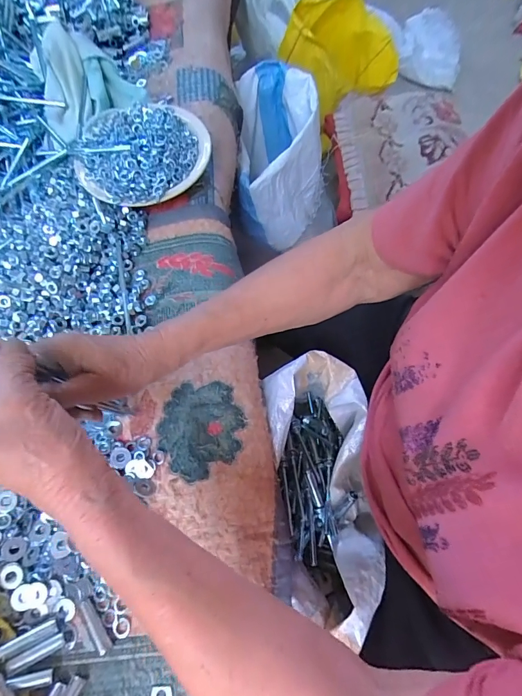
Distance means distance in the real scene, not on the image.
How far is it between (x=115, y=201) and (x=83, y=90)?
18.7cm

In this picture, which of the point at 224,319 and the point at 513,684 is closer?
the point at 513,684

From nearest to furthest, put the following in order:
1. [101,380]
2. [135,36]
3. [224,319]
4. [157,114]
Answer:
[101,380], [224,319], [157,114], [135,36]

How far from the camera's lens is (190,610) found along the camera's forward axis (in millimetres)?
206

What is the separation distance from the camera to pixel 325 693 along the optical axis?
0.625 ft

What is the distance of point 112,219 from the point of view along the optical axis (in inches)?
18.83

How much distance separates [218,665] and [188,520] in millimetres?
152

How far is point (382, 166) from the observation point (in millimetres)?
797

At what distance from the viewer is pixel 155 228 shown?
19.49 inches

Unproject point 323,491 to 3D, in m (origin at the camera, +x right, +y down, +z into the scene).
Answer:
(0.079, 0.181, 0.485)

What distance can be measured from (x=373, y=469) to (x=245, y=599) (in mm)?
228

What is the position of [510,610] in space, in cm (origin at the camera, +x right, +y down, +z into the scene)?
(11.5, 12.1, 17.7)

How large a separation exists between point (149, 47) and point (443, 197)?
26.03 inches

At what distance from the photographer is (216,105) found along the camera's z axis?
0.609 m

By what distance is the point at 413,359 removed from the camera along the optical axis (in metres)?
0.313

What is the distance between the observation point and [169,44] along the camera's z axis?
66.8 cm

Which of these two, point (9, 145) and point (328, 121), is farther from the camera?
point (328, 121)

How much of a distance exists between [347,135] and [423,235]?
0.706 metres

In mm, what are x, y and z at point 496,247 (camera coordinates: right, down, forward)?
(140, -60, 227)

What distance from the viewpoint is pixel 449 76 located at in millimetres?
1338

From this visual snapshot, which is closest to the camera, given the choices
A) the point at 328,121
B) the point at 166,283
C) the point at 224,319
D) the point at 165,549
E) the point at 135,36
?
the point at 165,549

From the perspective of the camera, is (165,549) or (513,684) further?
(165,549)

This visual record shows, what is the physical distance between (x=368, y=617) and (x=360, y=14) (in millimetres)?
1225
